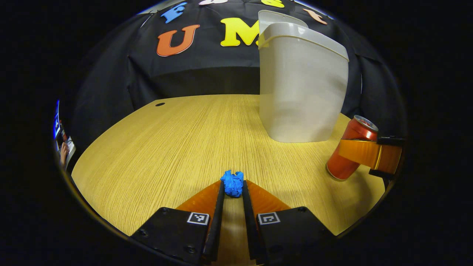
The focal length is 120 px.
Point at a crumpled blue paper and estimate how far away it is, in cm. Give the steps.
Position in the image: (232, 182)
Opposite edges: (223, 182), (243, 185)
Size in pixels = sqrt((243 - 223)**2 + (185 - 182)**2) = 20 px
Physical size ~ 2.4 cm
Depth = focal length * physical size / size in pixels = 120 * 2.4 / 20 = 14.4 cm
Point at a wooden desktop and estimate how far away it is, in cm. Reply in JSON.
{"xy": [177, 140], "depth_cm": 23.4}
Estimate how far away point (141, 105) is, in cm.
58.3
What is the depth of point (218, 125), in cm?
29.2
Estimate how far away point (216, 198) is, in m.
0.098
